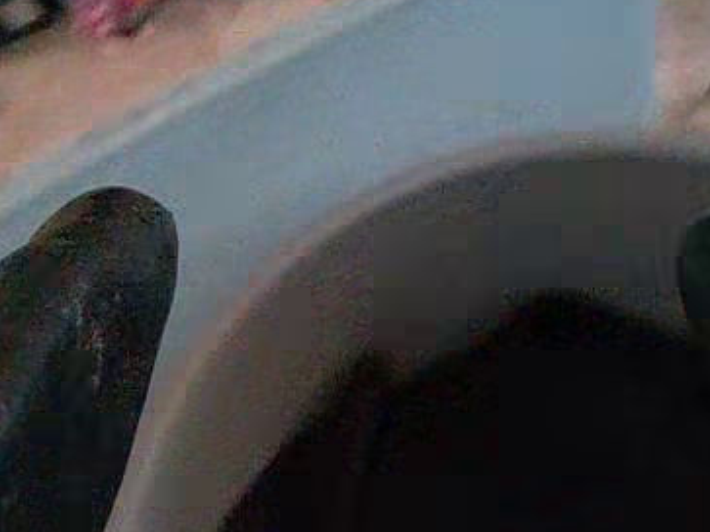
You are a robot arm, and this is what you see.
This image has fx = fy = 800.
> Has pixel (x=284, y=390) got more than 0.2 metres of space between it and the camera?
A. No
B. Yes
B.
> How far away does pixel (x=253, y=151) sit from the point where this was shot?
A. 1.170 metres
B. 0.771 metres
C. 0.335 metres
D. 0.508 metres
C.
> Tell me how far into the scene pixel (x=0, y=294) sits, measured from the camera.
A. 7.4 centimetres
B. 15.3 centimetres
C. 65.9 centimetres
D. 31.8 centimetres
A.
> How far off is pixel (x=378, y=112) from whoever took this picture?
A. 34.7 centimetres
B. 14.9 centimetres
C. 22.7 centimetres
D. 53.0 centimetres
A.
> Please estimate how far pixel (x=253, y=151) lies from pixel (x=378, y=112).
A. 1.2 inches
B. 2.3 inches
B.
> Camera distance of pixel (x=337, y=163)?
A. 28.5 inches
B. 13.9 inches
B.
